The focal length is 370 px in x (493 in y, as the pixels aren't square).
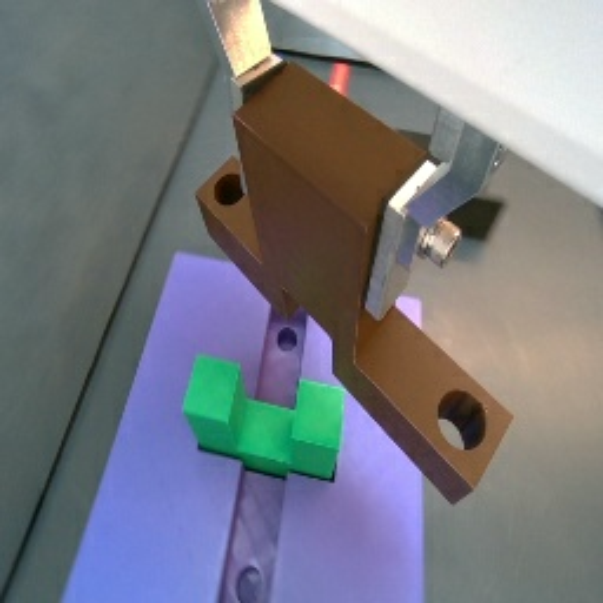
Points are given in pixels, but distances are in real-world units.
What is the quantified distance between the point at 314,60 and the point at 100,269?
403 millimetres

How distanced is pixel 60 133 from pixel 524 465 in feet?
1.637

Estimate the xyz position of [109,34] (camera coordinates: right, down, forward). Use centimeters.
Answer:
(-21.4, -23.4, 42.2)

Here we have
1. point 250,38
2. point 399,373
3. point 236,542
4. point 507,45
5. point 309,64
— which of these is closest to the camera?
point 507,45

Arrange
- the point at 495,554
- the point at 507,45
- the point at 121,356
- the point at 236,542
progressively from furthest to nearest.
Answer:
1. the point at 121,356
2. the point at 495,554
3. the point at 236,542
4. the point at 507,45

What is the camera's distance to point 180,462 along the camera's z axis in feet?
0.892

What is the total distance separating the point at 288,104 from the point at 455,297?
1.036 feet

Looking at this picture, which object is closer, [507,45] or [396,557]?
[507,45]

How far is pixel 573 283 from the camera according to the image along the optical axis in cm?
40.7

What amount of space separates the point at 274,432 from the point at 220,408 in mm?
55

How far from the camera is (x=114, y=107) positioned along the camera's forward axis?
0.414 m

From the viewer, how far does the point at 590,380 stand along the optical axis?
36.0 centimetres

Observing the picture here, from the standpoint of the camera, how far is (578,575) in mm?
291

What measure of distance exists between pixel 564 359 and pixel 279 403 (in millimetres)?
292

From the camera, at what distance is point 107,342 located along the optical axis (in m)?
0.372

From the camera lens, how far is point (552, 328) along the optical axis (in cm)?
38.4

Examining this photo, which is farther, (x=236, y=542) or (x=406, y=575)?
(x=236, y=542)

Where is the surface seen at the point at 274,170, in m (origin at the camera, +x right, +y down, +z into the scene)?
(-0.008, -0.038, 0.140)

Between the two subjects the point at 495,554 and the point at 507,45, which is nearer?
the point at 507,45

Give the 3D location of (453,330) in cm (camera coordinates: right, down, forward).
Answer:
(16.5, 2.1, 38.1)

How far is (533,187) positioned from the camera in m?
0.467

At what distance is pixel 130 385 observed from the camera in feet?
1.159

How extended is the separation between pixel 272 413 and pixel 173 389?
0.083 metres
